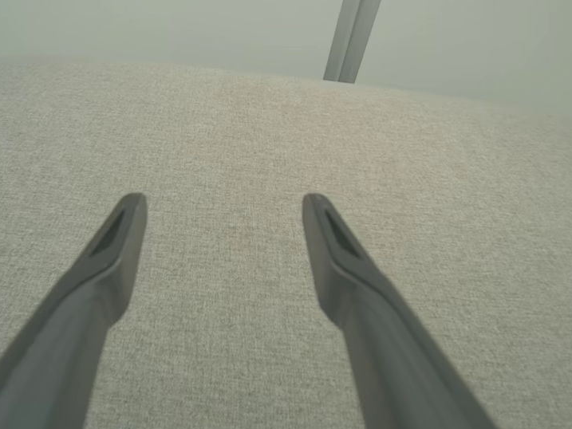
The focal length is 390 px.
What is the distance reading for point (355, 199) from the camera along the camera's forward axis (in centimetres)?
28.6

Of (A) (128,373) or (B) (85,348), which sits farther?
(A) (128,373)

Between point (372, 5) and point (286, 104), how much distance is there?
0.46 metres

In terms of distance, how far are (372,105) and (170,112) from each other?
216mm

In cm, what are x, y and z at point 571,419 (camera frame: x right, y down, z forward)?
(13.3, 9.6, 20.9)

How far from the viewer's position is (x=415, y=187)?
12.20 inches

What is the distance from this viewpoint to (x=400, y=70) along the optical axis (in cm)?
81.4

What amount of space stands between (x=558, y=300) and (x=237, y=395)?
19.7 centimetres

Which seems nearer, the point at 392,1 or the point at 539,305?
the point at 539,305

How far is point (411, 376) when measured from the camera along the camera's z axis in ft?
0.22

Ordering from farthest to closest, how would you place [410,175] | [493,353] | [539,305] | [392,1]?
[392,1] → [410,175] → [539,305] → [493,353]

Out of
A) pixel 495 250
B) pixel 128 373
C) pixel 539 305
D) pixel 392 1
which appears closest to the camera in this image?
pixel 128 373

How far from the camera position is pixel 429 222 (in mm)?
283

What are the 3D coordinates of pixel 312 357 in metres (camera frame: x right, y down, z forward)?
(0.012, 0.069, 0.198)

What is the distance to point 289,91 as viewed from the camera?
42.3 centimetres

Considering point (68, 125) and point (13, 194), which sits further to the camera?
point (68, 125)

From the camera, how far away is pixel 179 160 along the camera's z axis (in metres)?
0.28

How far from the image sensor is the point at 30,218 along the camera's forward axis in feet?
0.70

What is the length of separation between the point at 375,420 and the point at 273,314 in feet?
0.46

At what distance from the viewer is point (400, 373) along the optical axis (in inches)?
2.70

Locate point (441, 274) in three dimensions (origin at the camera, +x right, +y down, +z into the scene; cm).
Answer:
(9.0, 3.5, 25.0)

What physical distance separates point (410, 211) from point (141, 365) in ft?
0.66

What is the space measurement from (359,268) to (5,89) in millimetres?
400
